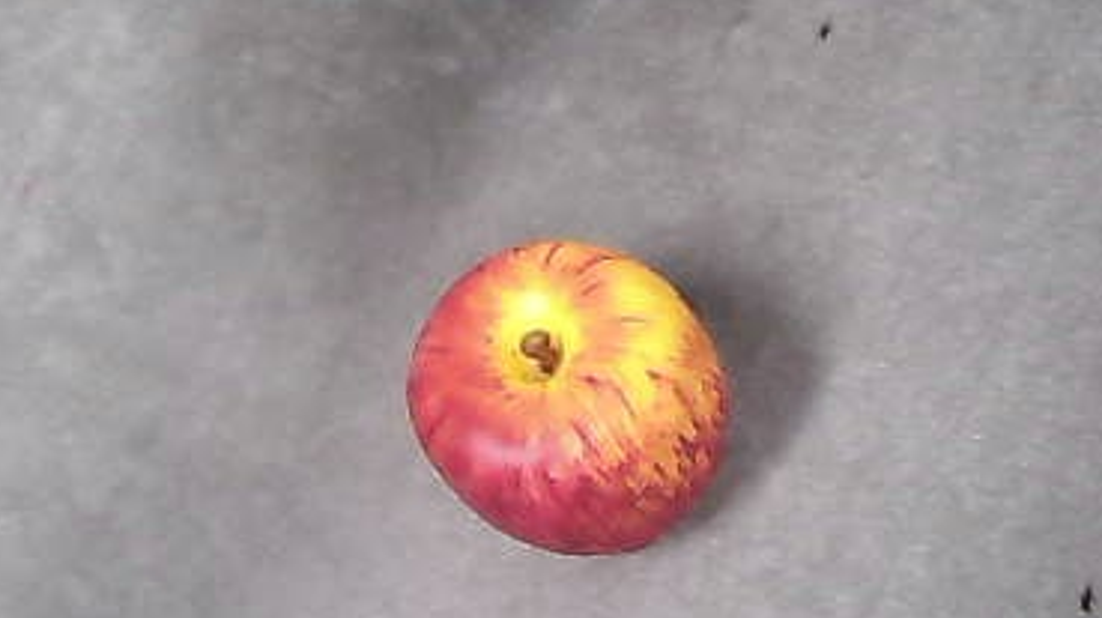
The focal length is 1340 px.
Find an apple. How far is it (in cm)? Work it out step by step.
Location: (568, 389)
Edge pixels: (467, 272), (673, 520)
Size in pixels = √((673 − 467)² + (520 − 272)²) = 322 px
True size ≈ 7.5 cm
Distance = focal length × true size ÷ size in pixels = 1340 × 7.5 ÷ 322 = 31.2 cm
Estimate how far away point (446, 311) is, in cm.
31.6
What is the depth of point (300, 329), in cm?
40.3
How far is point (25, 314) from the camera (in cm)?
44.5
